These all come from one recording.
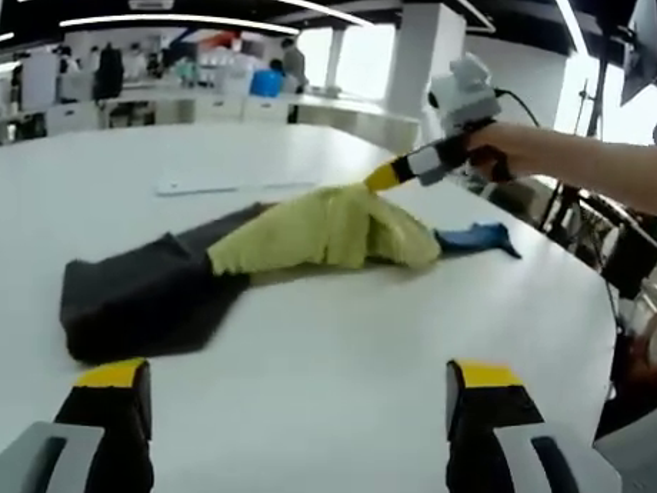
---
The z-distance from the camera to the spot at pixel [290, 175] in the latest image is 57.0 cm.
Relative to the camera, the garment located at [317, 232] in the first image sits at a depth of 31.3 cm.
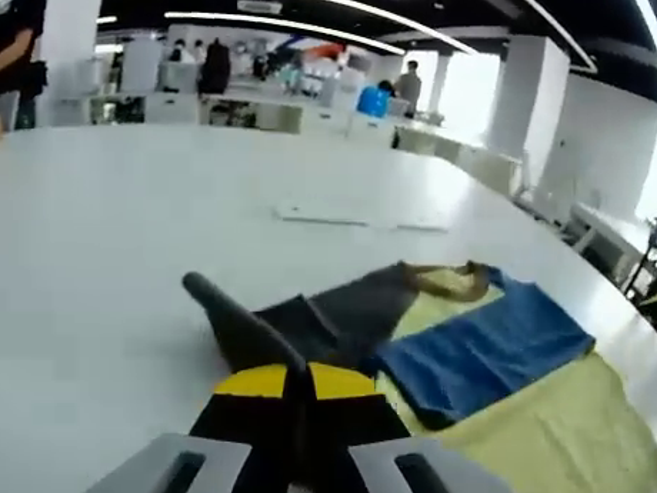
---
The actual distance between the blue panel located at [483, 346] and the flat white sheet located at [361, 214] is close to 27.5 cm.
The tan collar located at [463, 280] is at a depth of 34.8 cm.
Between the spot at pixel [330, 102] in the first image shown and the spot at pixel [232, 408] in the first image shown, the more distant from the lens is the spot at pixel [330, 102] in the first image shown.
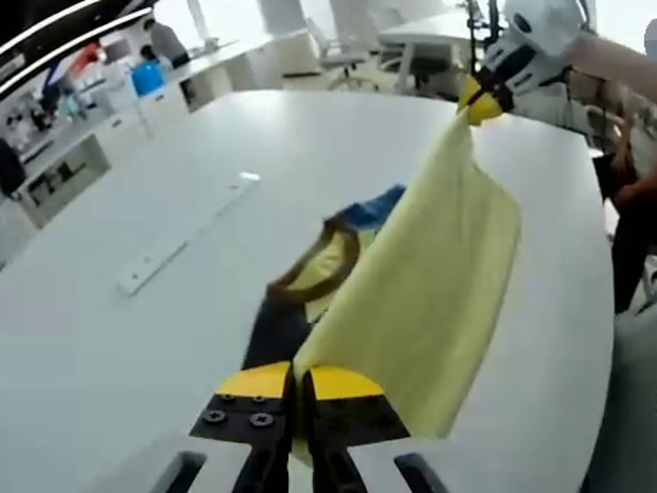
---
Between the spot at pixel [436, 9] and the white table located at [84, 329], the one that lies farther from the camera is the spot at pixel [436, 9].
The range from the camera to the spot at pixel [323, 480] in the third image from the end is 14.2 cm.
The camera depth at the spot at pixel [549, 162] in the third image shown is 42.5 cm.
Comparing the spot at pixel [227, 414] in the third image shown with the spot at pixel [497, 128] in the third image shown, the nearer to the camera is the spot at pixel [227, 414] in the third image shown.
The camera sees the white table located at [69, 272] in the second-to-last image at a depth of 21.2 cm.
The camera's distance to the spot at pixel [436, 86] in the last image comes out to 225.5 cm.
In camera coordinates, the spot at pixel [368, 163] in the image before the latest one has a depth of 76.2 cm.
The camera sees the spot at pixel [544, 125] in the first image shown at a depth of 319.3 cm.
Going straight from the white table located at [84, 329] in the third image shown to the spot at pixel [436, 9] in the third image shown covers 484.4 cm.
